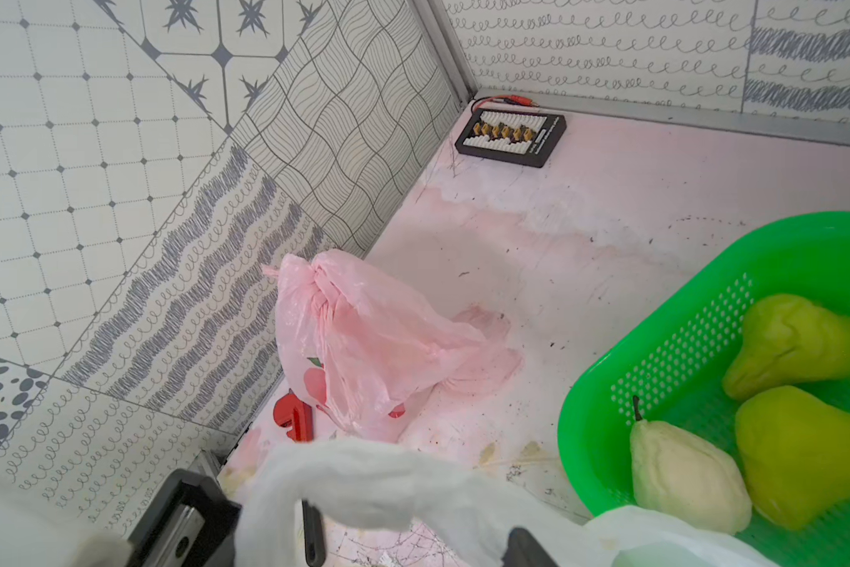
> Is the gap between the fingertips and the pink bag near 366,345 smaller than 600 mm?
yes
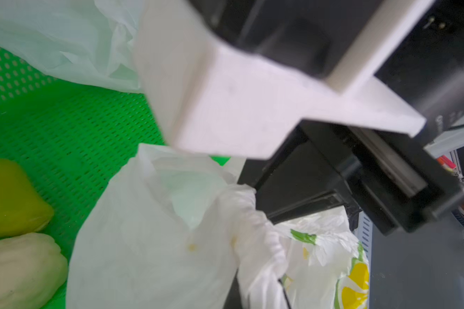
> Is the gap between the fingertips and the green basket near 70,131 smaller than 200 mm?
no
